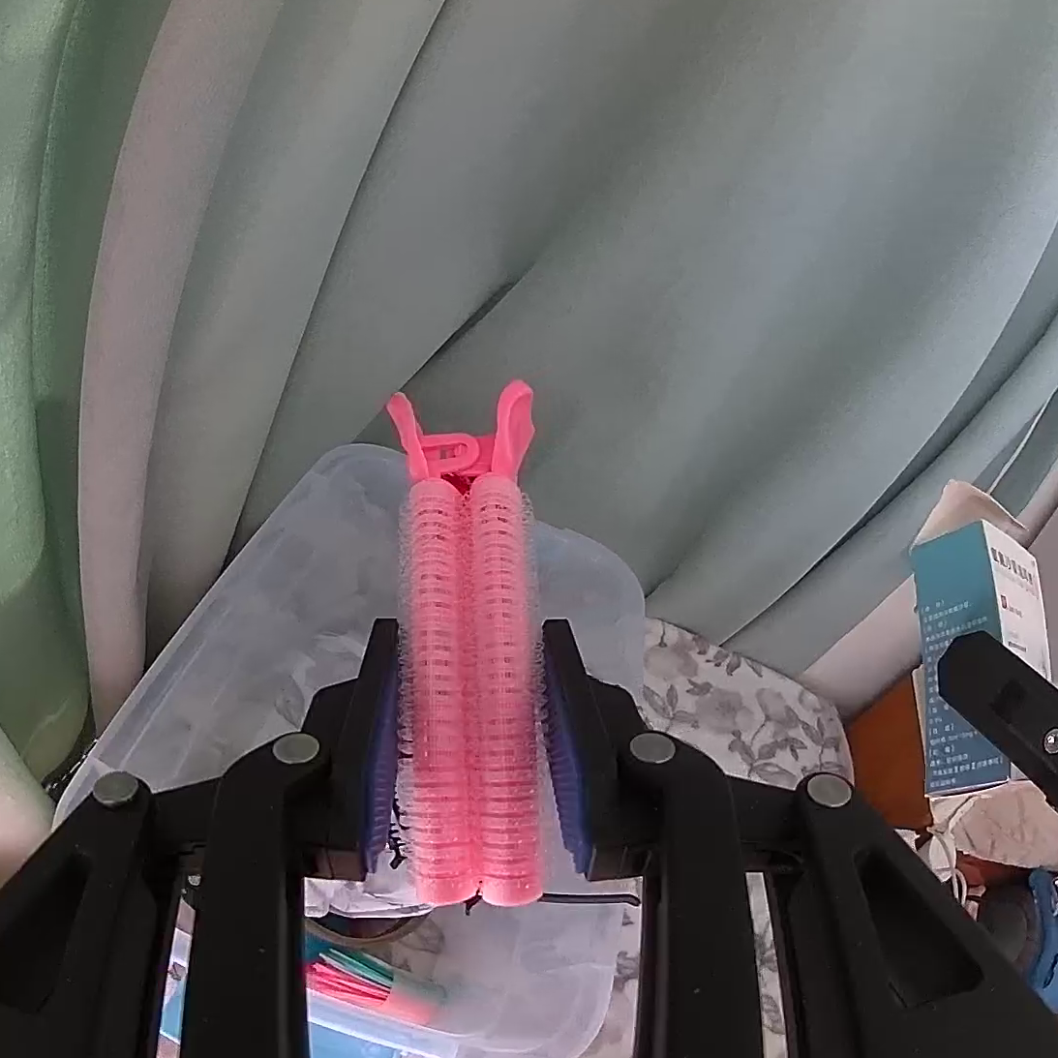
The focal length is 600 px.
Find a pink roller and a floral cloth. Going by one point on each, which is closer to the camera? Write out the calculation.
Pink roller: pixel (469, 760), depth ≈ 9.4 cm
Floral cloth: pixel (749, 716), depth ≈ 52.0 cm
Depths: 9.4 < 52.0
Closer: pink roller
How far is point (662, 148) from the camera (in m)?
0.29
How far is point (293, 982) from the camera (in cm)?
4.2
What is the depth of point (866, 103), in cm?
24.7
